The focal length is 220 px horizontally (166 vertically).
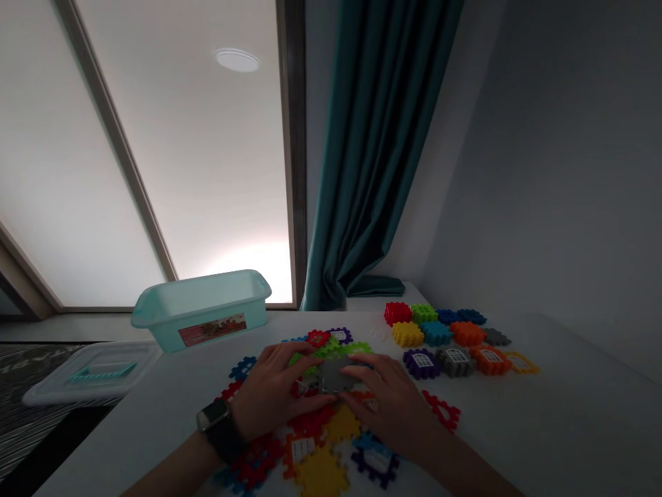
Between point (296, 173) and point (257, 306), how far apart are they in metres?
0.769

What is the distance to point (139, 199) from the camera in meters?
1.046

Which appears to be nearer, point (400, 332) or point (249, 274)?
point (400, 332)

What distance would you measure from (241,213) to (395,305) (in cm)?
108.3

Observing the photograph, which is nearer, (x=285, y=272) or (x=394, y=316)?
(x=394, y=316)

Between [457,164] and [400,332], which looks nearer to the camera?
[400,332]

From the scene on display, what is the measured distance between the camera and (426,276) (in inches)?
47.31

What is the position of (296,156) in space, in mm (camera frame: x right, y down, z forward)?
(-149, -520, 911)

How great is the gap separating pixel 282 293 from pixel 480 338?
1.300m

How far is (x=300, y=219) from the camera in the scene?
3.514ft

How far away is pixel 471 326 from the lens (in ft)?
1.560

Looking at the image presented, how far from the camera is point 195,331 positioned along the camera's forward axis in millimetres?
430

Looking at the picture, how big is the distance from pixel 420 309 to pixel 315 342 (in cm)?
27.5

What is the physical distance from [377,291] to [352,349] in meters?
0.699

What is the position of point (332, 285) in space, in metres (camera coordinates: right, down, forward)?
(0.005, 0.265, 1.153)

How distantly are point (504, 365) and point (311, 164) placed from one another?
102.2 centimetres

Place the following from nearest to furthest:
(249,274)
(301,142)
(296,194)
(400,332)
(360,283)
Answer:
(400,332)
(249,274)
(301,142)
(296,194)
(360,283)

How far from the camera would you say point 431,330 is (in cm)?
46.8

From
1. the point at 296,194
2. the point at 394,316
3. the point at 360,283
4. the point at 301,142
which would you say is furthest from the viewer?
the point at 360,283

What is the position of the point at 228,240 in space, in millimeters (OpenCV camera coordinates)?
(-659, -65, 1381)

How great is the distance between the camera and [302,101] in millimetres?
813

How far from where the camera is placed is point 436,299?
44.74 inches

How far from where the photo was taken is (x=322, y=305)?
1.238 meters
